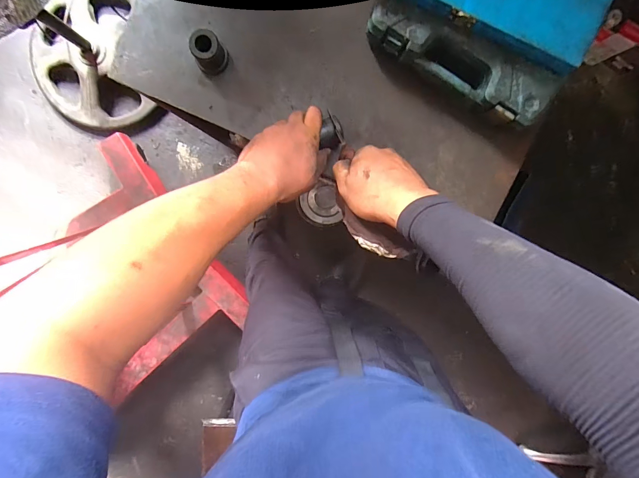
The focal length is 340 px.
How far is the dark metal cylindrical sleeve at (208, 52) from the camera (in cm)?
47.0
